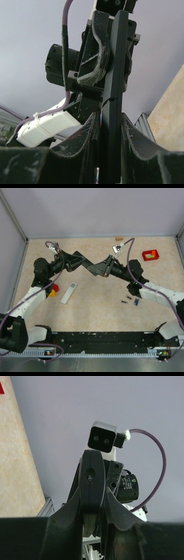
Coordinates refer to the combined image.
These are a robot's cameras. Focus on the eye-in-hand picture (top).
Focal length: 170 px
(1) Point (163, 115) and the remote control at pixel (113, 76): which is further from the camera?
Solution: point (163, 115)
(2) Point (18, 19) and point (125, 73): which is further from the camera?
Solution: point (18, 19)
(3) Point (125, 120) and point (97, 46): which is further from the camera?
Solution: point (97, 46)
